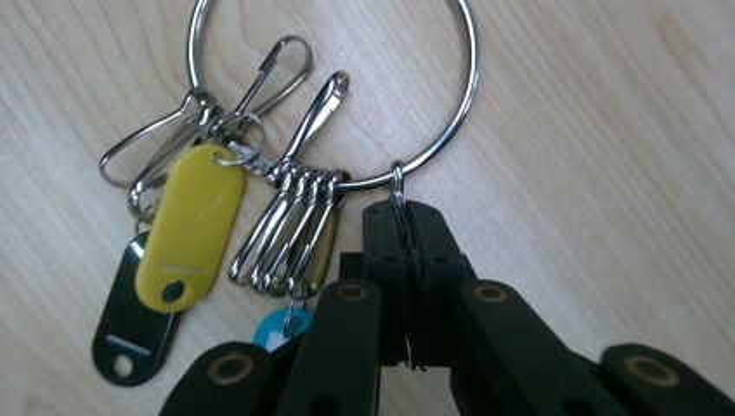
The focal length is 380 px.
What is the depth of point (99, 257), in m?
0.11
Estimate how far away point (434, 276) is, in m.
0.08
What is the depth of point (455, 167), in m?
0.12
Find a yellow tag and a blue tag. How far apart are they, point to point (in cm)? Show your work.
Yellow tag: pixel (205, 186), depth ≈ 10.5 cm
Blue tag: pixel (269, 337), depth ≈ 10.9 cm
Difference across the image ≈ 4.7 cm
Depth difference = 10.9 − 10.5 = 0.4 cm
Straight-line distance = √(difference across the image² + depth difference²) = √(4.7² + 0.4²) = 4.7 cm
